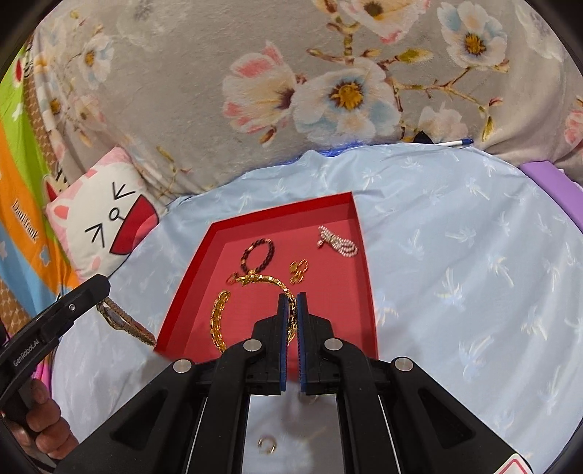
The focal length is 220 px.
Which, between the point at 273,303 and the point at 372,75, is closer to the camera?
the point at 273,303

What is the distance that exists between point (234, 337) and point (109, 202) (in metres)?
0.54

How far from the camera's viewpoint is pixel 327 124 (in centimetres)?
43.3

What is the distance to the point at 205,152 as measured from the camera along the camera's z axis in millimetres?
512

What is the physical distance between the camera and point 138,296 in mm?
377

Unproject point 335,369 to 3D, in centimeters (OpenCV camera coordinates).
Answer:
(1.5, 4.4, 7.0)

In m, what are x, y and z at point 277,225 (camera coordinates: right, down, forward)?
(-0.025, -0.032, 0.367)

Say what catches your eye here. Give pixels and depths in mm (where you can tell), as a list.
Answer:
- gold ring (266,445)
- gold chain bangle (216,317)
- dark bead bracelet (258,255)
- red tray (277,215): 354 mm

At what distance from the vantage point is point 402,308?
0.708 ft

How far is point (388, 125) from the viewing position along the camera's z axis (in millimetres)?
410

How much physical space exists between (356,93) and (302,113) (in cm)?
12.2

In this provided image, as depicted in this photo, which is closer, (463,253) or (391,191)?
(463,253)

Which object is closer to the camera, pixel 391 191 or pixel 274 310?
pixel 274 310

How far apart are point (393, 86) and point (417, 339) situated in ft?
1.43

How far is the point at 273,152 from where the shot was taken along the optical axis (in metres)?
0.51

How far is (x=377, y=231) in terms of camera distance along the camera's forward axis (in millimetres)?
305

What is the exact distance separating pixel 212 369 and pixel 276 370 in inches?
0.98

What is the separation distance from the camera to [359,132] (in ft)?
1.44
